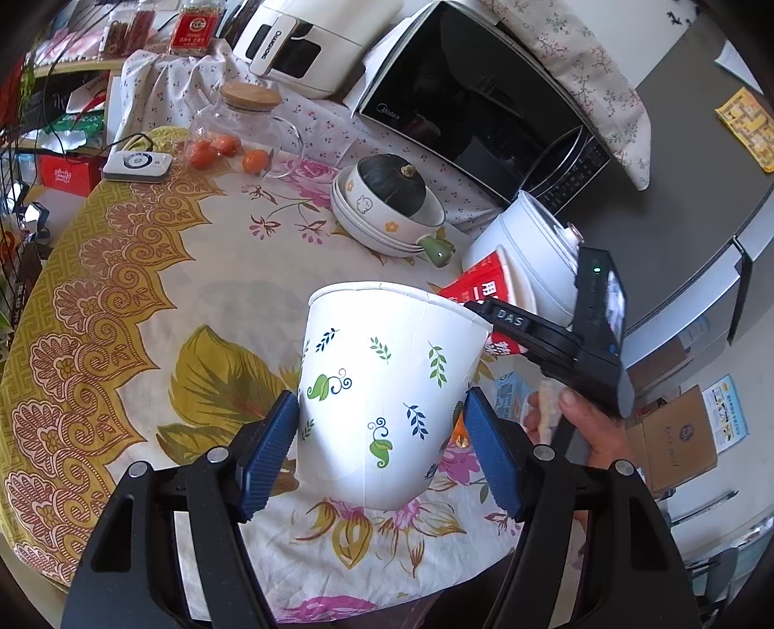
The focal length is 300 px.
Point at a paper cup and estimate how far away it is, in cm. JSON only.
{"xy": [391, 354], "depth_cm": 10.2}
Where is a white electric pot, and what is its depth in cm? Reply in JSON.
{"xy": [533, 239], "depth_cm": 37.9}
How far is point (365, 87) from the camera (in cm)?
40.6
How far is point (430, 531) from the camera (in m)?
0.225
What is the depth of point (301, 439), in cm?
10.9
